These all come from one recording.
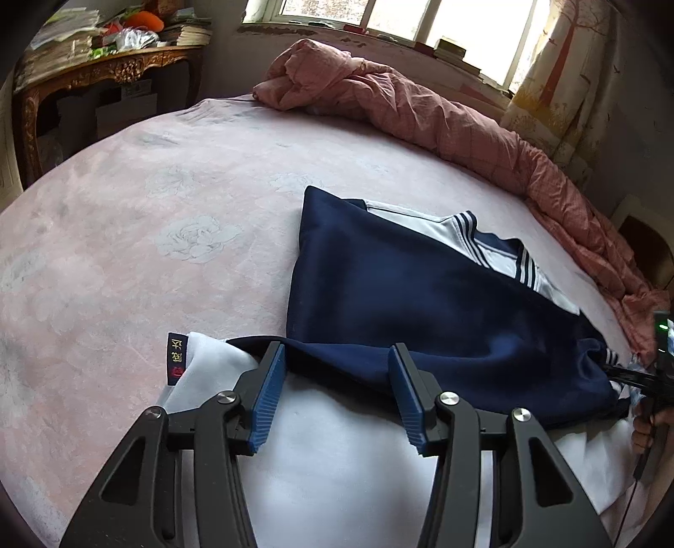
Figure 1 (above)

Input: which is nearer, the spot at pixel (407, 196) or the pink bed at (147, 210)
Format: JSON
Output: {"result": "pink bed at (147, 210)"}
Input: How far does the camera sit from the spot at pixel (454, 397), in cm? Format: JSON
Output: {"result_cm": 7.3}
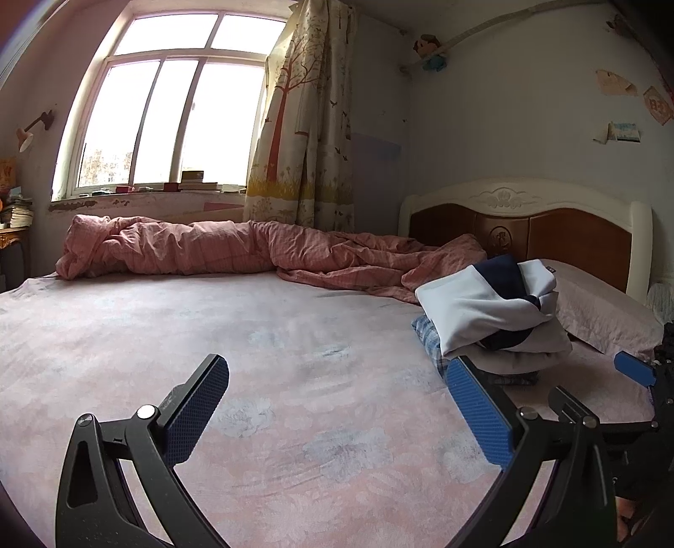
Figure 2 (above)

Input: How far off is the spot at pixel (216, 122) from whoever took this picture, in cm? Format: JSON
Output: {"result_cm": 119.8}
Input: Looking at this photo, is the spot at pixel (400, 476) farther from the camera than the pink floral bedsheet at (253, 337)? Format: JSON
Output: {"result": false}
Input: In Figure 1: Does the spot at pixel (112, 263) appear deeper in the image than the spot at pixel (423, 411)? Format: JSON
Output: {"result": true}
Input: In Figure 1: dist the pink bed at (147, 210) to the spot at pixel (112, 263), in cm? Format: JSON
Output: {"result_cm": 7.9}
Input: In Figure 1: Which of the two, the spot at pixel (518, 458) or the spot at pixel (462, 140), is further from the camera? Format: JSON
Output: {"result": "spot at pixel (462, 140)"}
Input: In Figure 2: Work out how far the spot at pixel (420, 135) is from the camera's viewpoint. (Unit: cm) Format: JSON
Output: {"result_cm": 145.4}
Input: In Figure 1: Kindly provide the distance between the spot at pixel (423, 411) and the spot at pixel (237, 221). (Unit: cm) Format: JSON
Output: {"result_cm": 22.5}
